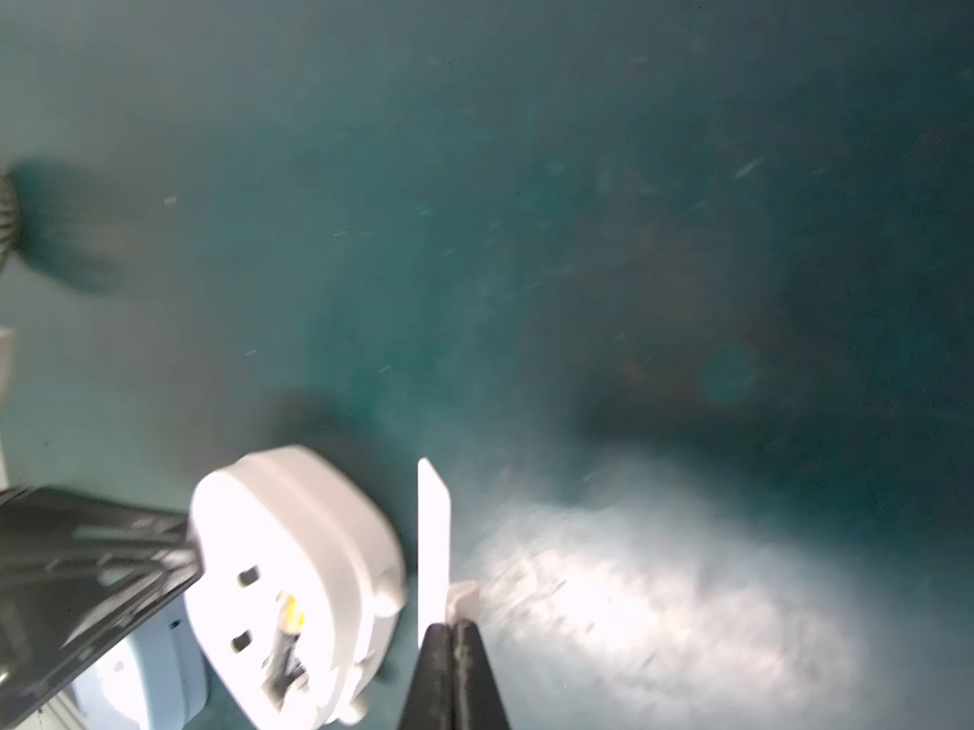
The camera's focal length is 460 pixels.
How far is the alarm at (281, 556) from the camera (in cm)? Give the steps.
True span ≈ 10.9 cm
Edges: (236, 462), (359, 718)
Apparent span = √((359 − 236)² + (718 − 462)²) = 284 px
Distance = focal length × true span / apparent span = 460 × 10.9 / 284 = 17.7 cm
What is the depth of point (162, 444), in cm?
29.2
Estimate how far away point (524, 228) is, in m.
0.138
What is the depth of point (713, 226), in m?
0.111
